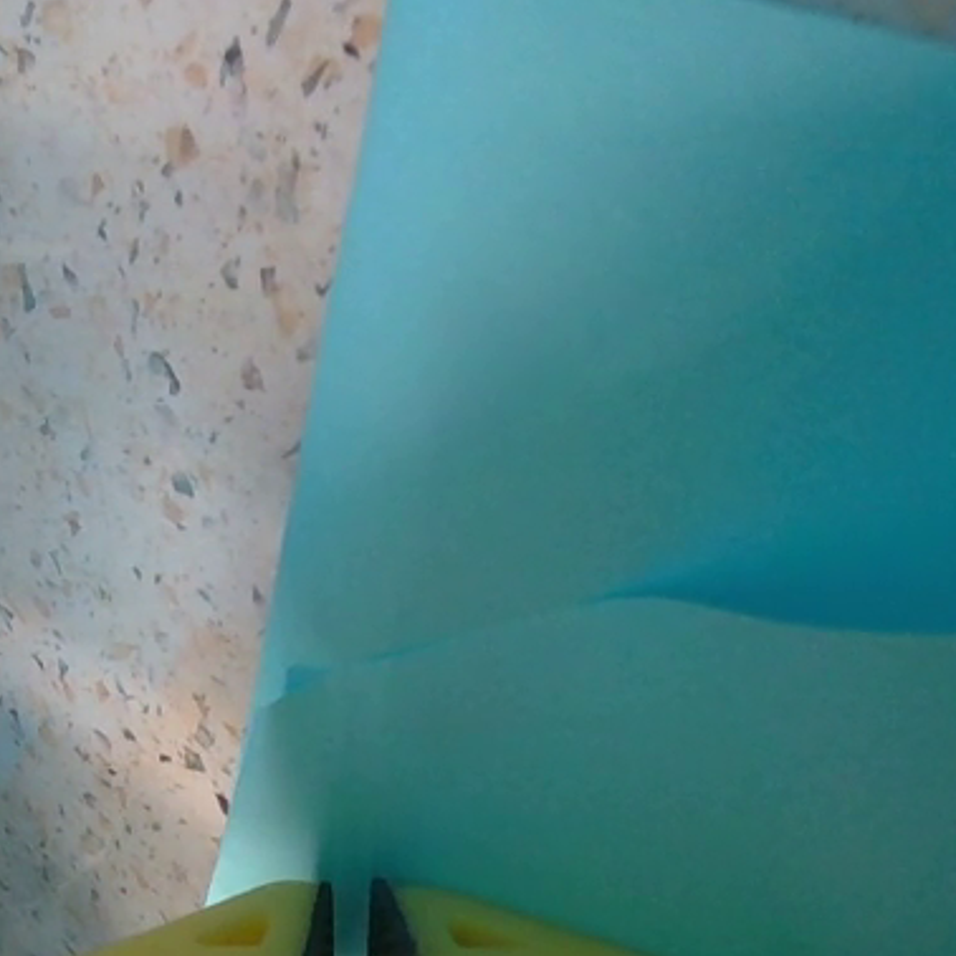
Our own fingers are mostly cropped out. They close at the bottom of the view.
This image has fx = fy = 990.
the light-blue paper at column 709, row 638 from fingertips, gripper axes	2.1 centimetres to the right, then 4.1 centimetres up, then 1.5 centimetres back
